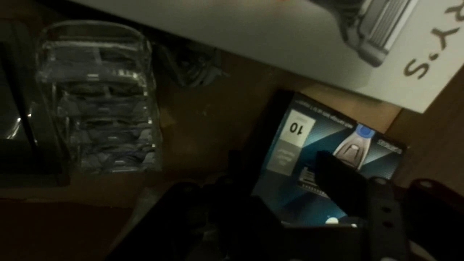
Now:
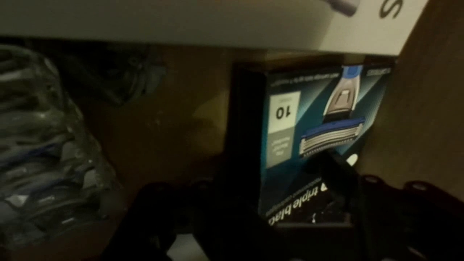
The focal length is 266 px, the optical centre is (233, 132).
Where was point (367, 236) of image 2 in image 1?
on the gripper
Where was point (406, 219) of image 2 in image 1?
on the gripper
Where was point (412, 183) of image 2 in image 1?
on the gripper
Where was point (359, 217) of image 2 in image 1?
on the gripper
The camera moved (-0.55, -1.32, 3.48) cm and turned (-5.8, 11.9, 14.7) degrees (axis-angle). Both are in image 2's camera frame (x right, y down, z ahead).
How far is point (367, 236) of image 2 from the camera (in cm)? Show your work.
Same point in image 1: it moves with the camera, so can't triangulate
Estimated depth: about 8.0 cm
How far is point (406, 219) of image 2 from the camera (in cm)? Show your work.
Same point in image 1: it moves with the camera, so can't triangulate
Estimated depth: about 11.5 cm
